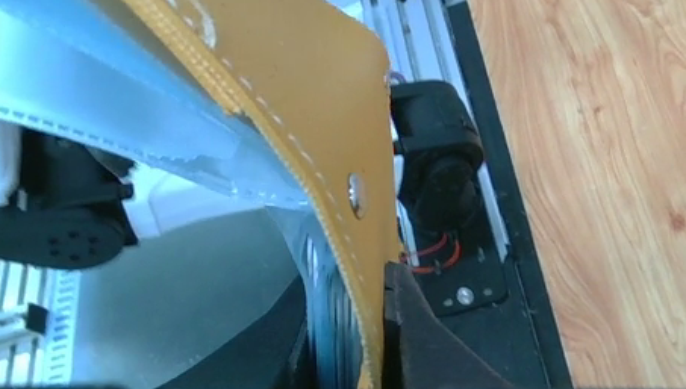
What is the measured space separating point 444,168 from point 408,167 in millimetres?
26

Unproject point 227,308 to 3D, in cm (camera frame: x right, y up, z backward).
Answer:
(-11.2, -11.2, -65.1)

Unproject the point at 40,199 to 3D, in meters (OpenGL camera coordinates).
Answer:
(-0.186, -0.003, -0.415)

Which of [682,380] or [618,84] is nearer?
[682,380]

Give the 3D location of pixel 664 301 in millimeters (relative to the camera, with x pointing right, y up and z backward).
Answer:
(248, -83, -486)

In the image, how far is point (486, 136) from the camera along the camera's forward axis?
0.624 m

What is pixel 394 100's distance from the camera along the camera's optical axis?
0.484 meters

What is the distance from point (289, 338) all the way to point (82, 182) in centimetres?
36.7

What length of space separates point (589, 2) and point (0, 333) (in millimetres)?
709

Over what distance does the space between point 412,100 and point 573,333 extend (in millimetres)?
222

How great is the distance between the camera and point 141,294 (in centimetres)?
70.5

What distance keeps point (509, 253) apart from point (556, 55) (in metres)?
0.214

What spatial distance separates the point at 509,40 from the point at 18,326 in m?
0.599

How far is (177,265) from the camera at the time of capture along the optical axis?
703mm

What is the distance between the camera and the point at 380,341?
0.322 feet

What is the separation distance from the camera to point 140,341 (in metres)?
0.676

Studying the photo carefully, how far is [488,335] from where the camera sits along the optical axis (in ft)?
1.734

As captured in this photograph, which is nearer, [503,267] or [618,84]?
[503,267]

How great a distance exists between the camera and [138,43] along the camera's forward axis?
0.082 m

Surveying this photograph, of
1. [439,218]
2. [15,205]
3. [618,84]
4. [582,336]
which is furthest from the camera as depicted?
[618,84]

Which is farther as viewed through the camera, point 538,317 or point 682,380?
point 538,317

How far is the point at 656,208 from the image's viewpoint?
0.521 m

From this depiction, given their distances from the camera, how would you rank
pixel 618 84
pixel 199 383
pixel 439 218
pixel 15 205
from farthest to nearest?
pixel 618 84 → pixel 439 218 → pixel 15 205 → pixel 199 383
